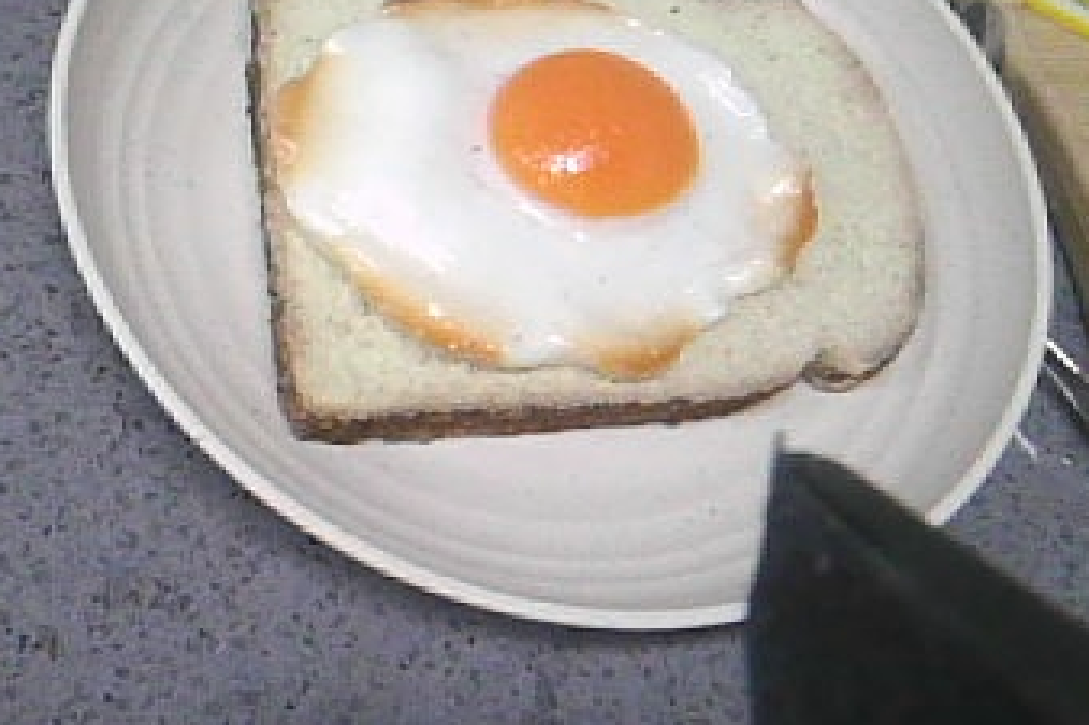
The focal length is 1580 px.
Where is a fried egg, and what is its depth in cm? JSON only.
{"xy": [549, 185], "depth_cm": 30.4}
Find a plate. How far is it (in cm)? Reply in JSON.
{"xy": [594, 526], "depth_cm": 28.9}
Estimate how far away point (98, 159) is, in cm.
30.3
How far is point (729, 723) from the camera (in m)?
0.28
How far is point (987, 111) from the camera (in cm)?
33.4
